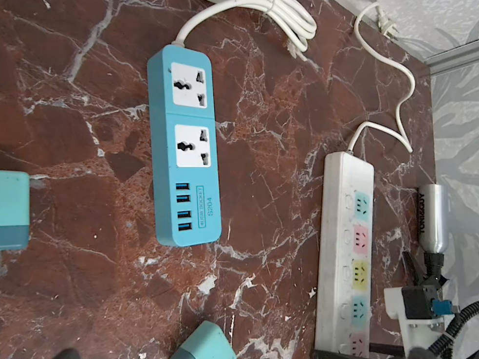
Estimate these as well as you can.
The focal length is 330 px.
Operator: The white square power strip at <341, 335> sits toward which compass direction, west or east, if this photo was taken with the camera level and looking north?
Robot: East.
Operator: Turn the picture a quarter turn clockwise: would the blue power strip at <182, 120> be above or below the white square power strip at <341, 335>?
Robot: Above.
